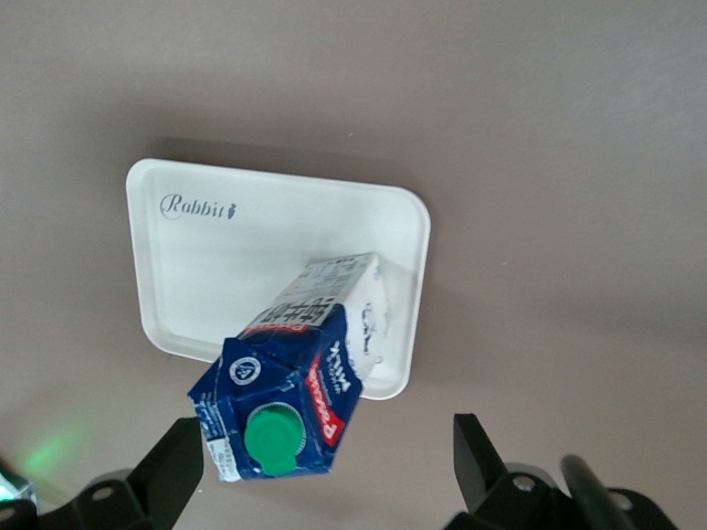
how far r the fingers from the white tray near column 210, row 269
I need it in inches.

12.7

